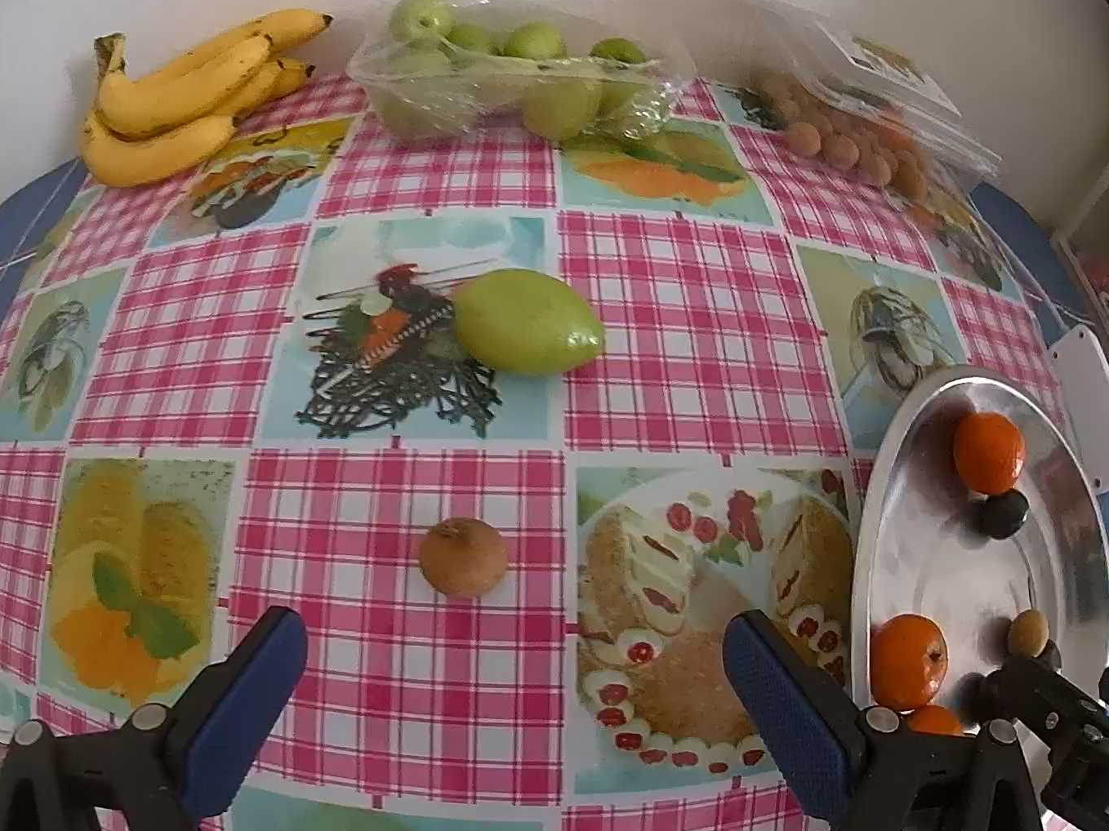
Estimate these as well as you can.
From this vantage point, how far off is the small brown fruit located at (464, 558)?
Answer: The camera is 14.6 cm from the small brown fruit located at (464, 558).
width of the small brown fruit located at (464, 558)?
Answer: The small brown fruit located at (464, 558): about 2.7 cm.
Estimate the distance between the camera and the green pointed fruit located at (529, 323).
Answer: 16.5 cm from the camera.
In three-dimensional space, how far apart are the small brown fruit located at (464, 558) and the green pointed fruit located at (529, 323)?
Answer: Roughly 8.0 cm in a straight line.
